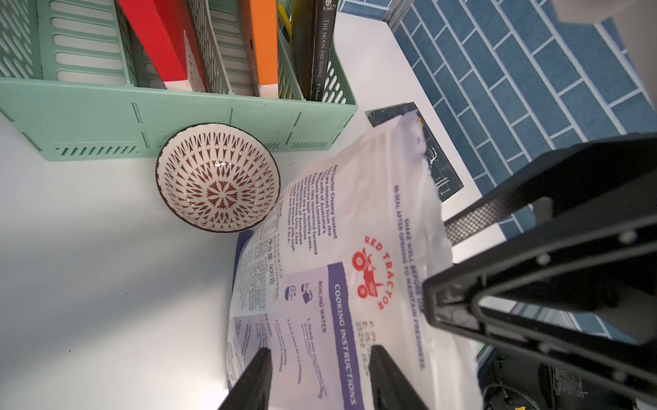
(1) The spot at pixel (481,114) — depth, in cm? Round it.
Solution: Approx. 54 centimetres.
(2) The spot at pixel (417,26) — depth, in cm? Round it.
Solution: Approx. 57 centimetres.
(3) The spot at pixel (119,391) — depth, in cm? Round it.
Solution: Approx. 19 centimetres.
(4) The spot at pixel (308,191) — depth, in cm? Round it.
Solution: Approx. 14 centimetres.
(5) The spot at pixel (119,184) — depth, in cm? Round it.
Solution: Approx. 23 centimetres.
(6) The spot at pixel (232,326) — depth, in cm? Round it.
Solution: Approx. 20 centimetres.
